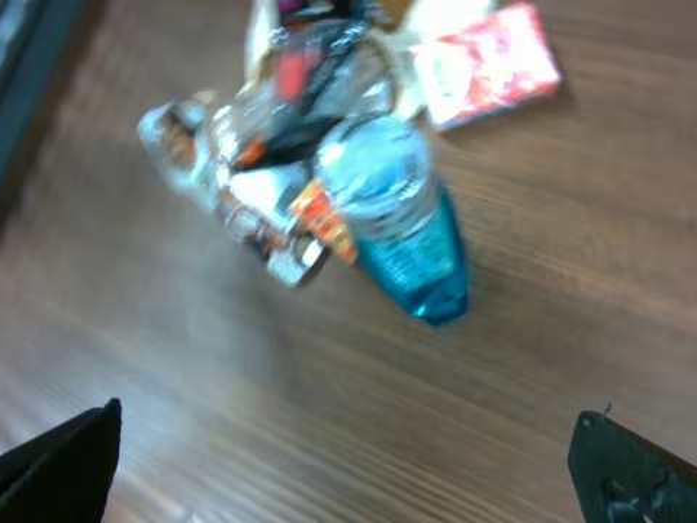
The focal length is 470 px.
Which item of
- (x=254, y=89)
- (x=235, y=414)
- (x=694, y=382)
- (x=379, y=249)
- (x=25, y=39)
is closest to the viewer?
(x=379, y=249)

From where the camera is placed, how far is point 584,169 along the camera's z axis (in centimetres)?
28.0

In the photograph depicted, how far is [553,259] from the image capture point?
27.5 centimetres

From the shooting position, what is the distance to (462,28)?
0.28 metres

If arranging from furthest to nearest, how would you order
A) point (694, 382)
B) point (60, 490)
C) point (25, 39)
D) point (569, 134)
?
point (25, 39) → point (569, 134) → point (694, 382) → point (60, 490)

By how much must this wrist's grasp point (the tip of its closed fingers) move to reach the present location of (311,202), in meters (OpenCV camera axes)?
(-0.021, -0.069, 0.183)

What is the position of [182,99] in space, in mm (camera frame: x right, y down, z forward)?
(-132, -128, 371)

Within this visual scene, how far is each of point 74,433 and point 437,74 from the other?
0.27 m

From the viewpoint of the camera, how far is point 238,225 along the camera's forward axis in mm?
316

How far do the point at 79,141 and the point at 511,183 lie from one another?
13.69 inches

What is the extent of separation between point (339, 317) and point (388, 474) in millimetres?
98

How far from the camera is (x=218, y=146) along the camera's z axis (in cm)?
31.7

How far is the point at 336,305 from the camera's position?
0.31m

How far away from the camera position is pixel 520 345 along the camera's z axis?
272 millimetres

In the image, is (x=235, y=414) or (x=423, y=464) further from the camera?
(x=235, y=414)

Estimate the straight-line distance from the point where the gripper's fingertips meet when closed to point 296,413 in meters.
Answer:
0.22

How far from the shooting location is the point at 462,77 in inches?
10.96

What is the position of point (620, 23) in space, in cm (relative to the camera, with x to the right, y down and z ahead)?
(16.8, -14.7, 28.9)

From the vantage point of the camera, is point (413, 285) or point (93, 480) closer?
point (93, 480)

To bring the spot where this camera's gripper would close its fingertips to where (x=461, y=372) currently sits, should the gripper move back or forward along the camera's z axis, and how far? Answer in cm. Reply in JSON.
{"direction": "forward", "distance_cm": 18.3}

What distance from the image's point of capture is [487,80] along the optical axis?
0.908 ft

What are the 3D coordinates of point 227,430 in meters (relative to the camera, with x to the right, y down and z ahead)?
(-0.080, 0.112, 0.310)

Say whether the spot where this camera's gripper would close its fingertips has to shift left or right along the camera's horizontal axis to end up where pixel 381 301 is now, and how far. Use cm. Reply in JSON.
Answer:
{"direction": "right", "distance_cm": 2.2}

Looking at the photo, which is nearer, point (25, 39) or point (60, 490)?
point (60, 490)

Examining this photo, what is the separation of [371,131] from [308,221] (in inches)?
6.06

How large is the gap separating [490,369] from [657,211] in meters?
0.13

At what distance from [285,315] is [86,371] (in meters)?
0.17
